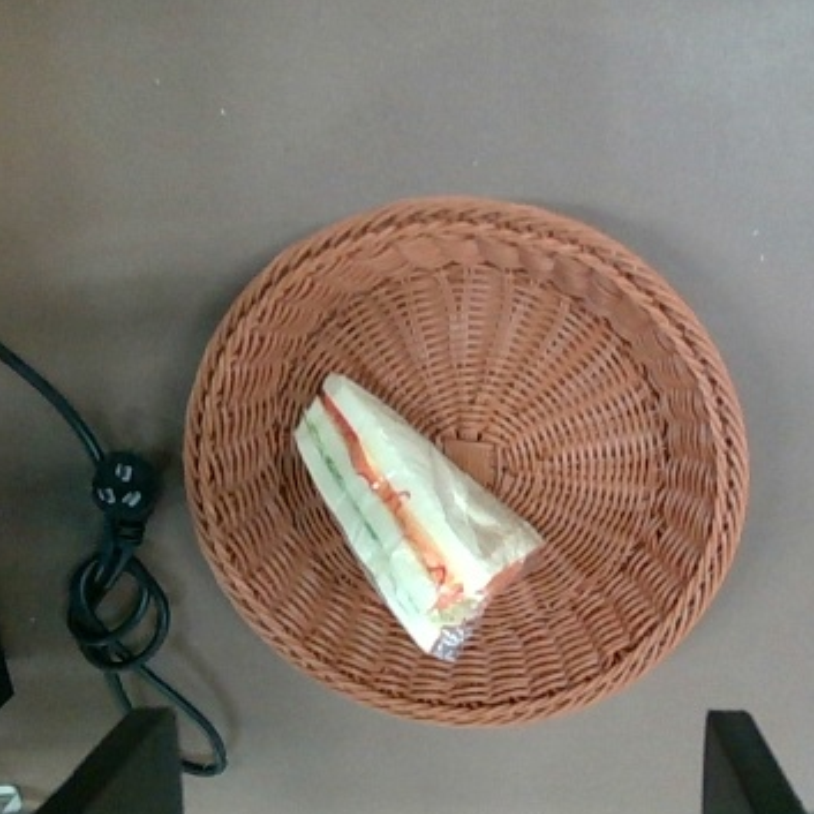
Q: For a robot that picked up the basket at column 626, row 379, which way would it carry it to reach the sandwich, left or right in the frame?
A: left
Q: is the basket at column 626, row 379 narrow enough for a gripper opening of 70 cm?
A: yes
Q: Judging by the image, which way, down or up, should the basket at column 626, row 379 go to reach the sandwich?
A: down
